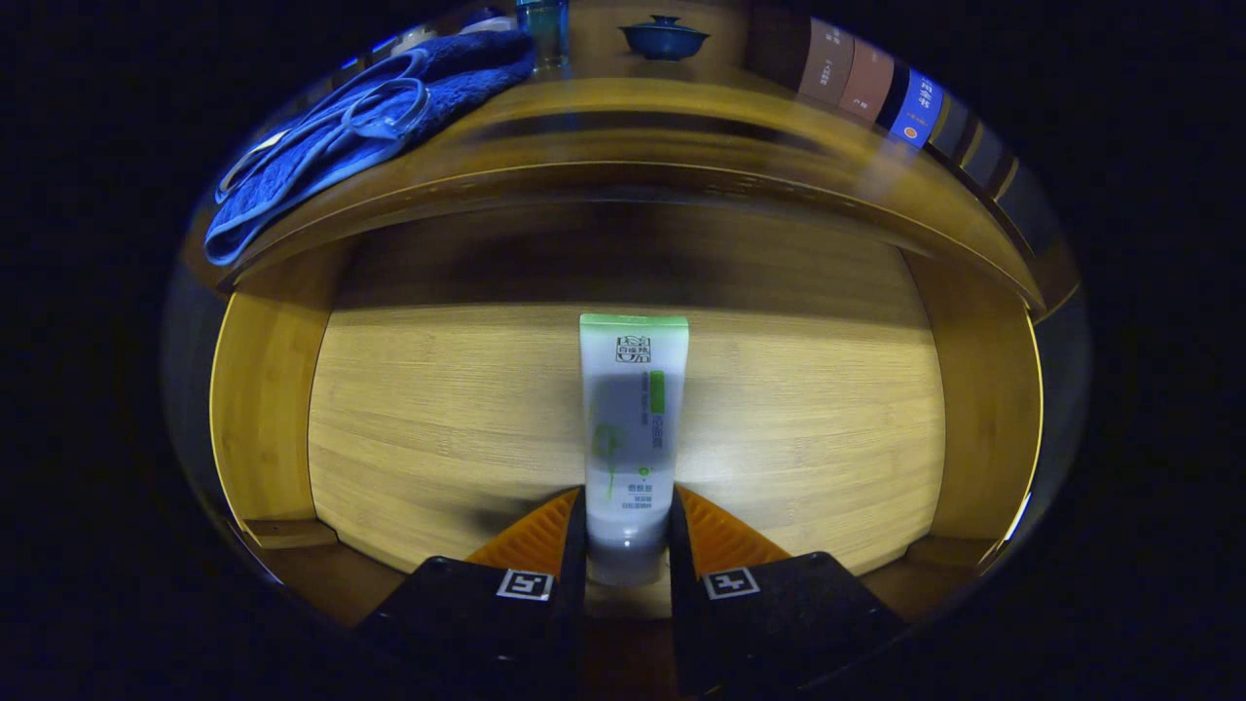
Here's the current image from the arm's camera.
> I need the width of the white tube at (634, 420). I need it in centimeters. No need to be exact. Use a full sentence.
Width-wise, the white tube at (634, 420) comes in at 3cm.
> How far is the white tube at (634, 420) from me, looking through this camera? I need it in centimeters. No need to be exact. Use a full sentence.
The depth of the white tube at (634, 420) is 11cm.
